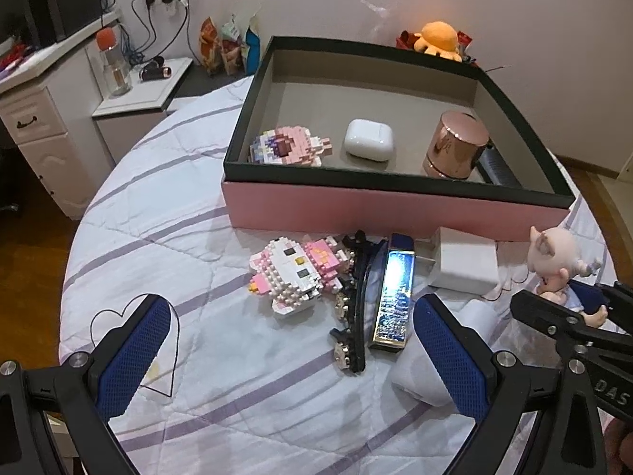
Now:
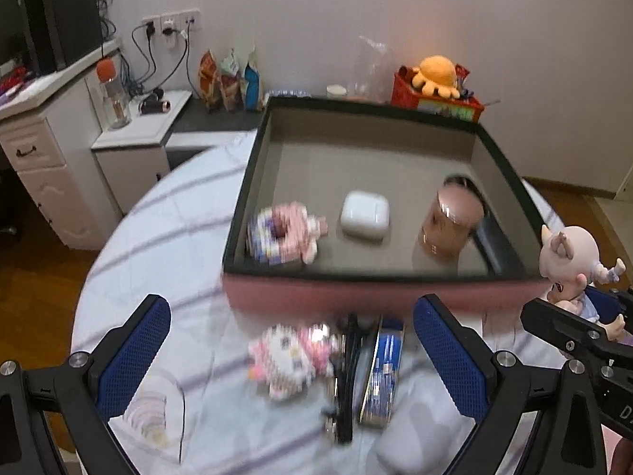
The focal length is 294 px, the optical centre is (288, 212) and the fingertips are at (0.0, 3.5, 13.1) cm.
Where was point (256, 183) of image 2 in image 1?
[259, 110]
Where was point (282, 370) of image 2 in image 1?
[286, 282]
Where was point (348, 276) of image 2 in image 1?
[354, 180]
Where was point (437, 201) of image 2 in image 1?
[440, 127]
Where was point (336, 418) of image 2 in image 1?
[347, 342]
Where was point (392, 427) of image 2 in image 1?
[408, 354]
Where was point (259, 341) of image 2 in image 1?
[261, 254]
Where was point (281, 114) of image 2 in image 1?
[284, 55]
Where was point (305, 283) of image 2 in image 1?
[308, 189]
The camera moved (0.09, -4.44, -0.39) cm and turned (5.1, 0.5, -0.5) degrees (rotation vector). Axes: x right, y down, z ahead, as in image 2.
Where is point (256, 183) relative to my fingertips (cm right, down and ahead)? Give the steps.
Same point in image 1: (259, 110)
Lens distortion: too large to triangulate
Depth by eye: about 27.6 cm
Right of the camera = (x - centre x) * depth / focal length = (256 - 288) * 27.6 / 294 = -3.0 cm
Down from the camera = (y - centre y) * depth / focal length = (183 - 212) * 27.6 / 294 = -2.7 cm
From the fingertips = (right, down, depth) - fingertips = (-3.0, -2.7, 27.6) - (0.0, 3.5, 13.1) = (-3.0, -6.2, 14.5) cm
Between the fingers? no
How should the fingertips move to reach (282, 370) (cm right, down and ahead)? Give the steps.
Same point in image 1: (286, 282)
Lens distortion: too large to triangulate
Depth by eye: about 16.0 cm
Right of the camera: about -0.4 cm
Down from the camera: about 9.6 cm
From the fingertips = (right, down, depth) - fingertips = (-0.4, 9.6, 16.0) - (0.0, 3.5, 13.1) = (-0.4, 6.1, 2.9) cm
Between the fingers? no
